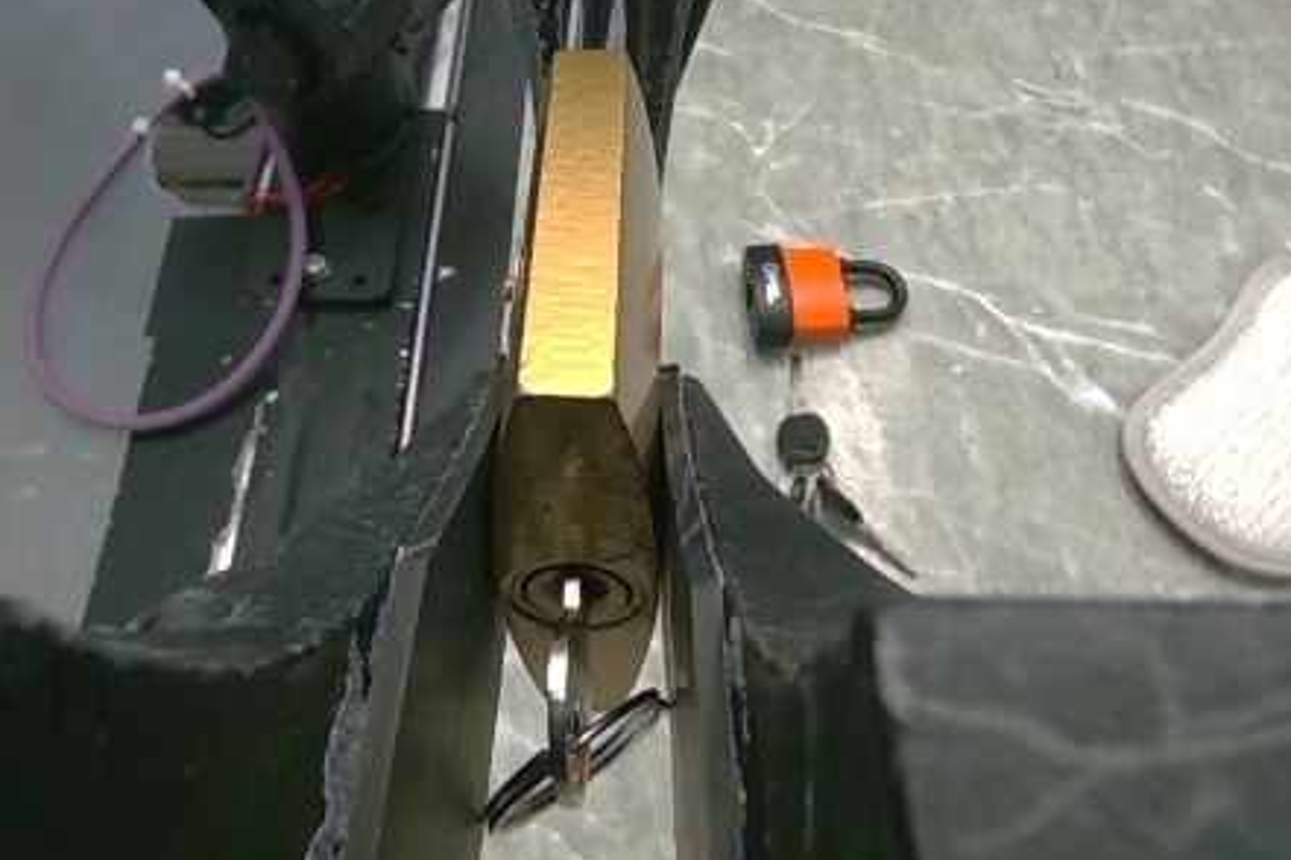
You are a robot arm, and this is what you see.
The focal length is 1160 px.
The segment joining the orange padlock @ (797, 288) and the brass padlock @ (578, 516) has a length of 0.40 m.
To grasp the orange padlock @ (797, 288), the gripper must open about 0.04 m.
Checking the brass padlock @ (578, 516) against the orange padlock @ (797, 288), the one with less depth is the brass padlock.
